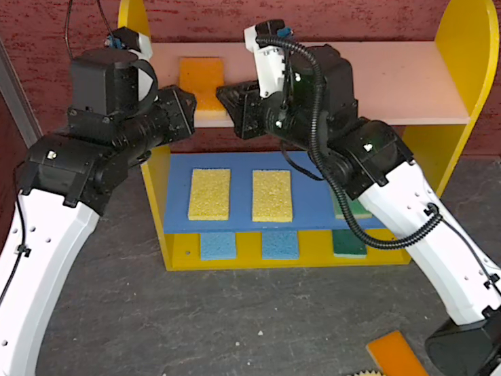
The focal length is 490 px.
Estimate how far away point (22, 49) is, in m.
1.05
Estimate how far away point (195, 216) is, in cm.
92.7
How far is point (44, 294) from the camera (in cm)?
44.5
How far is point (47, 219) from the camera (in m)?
0.45
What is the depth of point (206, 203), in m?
0.94
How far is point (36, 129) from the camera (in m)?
1.19
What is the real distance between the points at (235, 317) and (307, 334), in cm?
14.2
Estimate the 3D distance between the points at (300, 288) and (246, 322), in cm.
13.3
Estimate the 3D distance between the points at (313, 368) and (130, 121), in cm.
57.7
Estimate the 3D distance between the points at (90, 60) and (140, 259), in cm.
62.3
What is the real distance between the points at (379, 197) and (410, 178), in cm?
4.3
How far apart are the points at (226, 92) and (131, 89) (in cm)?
21.1
